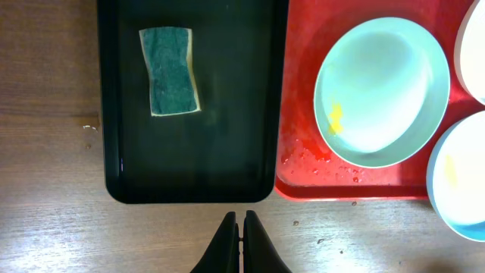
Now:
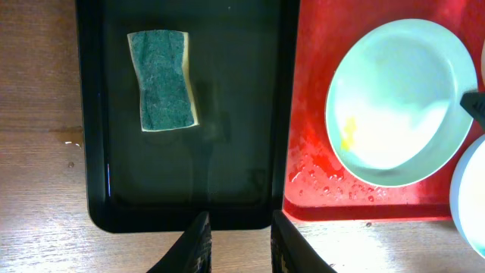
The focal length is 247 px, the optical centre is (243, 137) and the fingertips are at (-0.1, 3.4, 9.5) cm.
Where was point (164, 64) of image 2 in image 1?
[171, 57]
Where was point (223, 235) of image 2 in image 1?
[223, 206]
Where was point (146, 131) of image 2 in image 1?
[155, 115]
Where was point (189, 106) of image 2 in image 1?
[192, 93]
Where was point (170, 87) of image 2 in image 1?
[176, 77]
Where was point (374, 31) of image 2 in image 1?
[357, 28]
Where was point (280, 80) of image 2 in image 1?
[272, 71]
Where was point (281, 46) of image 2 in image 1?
[273, 42]
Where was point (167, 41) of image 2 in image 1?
[173, 36]
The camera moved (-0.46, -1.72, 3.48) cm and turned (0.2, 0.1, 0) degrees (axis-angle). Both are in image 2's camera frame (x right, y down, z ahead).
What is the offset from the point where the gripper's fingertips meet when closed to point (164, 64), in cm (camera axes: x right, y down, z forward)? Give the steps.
Match in image 1: (171, 57)
Lens distortion: small
Without the rotation = (171, 57) rotated by (-0.2, -0.1, 0) degrees = (171, 58)
Parallax in x = 171 − 164 = 7 px, too small to triangulate
Depth ≈ 22.4 cm
Right of the camera = (x − centre x) × depth ÷ focal length = (164 − 243) × 22.4 ÷ 247 = -7.2 cm
Down from the camera = (y − centre y) × depth ÷ focal length = (64 − 137) × 22.4 ÷ 247 = -6.6 cm
From the fingertips = (right, down, depth) − fingertips = (-7.2, -6.6, 22.4) − (-0.1, 3.4, 9.5) = (-7.1, -10.0, 12.9) cm
Would the fingertips close on that exact spot? no
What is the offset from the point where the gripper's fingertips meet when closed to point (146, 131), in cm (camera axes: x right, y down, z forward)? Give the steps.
Match in image 1: (155, 115)
Lens distortion: small
Without the rotation = (155, 115) rotated by (-0.2, -0.1, 0) degrees = (155, 116)
Parallax in y = 116 − 131 = -15 px
Pixels from centre = 116 − 137 = -21 px
Depth = (focal length × move down − pixels from centre × move ahead) ÷ parallax = (247 × (-1.72) − (-21) × 3.48) ÷ (-15) = (-424.84 − (-73.08)) ÷ (-15) = -351.76 ÷ (-15) = 23.5 cm
Right of the camera = (x − centre x) × depth ÷ focal length = (146 − 243) × 23.5 ÷ 247 = -9.2 cm
Down from the camera = (y − centre y) × depth ÷ focal length = (131 − 137) × 23.5 ÷ 247 = -0.6 cm
From the fingertips = (right, down, depth) − fingertips = (-9.2, -0.6, 23.5) − (-0.1, 3.4, 9.5) = (-9.1, -4.0, 14.0) cm
Would the fingertips close on that exact spot? no
